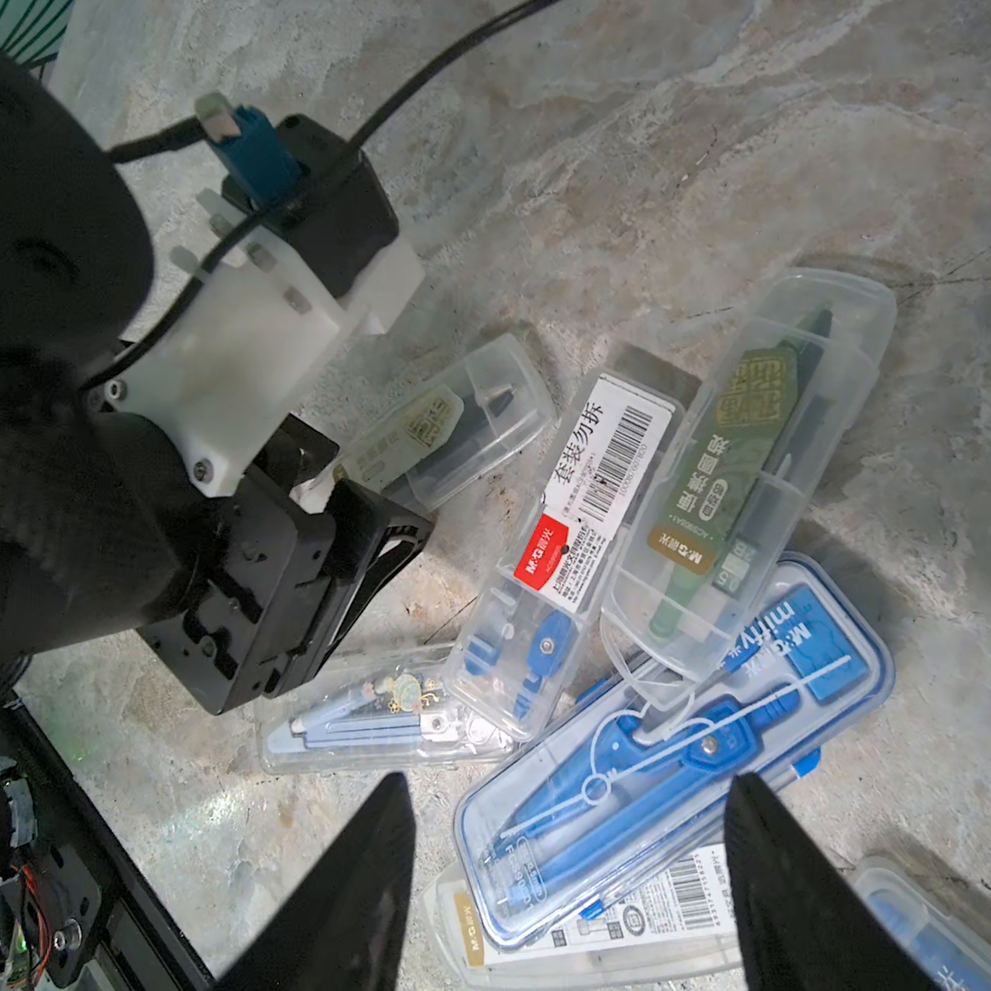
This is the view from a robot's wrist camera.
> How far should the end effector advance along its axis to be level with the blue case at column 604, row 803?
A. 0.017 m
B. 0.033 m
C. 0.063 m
C
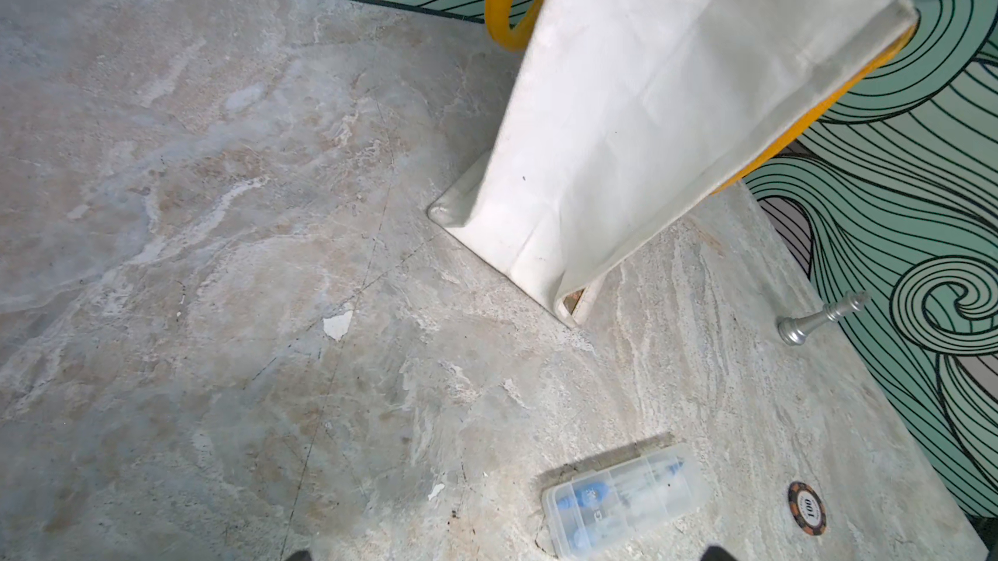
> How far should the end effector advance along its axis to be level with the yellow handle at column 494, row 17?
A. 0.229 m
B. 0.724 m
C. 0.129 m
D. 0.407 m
A
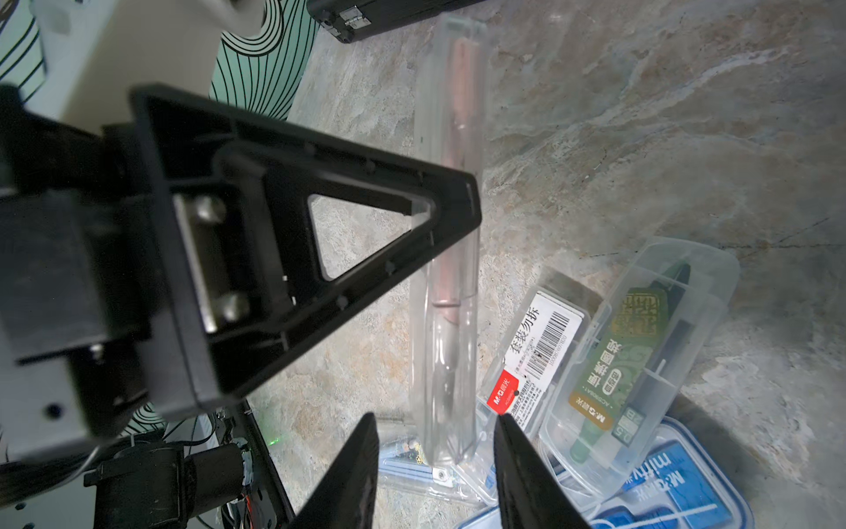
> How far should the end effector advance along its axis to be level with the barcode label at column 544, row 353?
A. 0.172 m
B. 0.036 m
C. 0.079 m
C
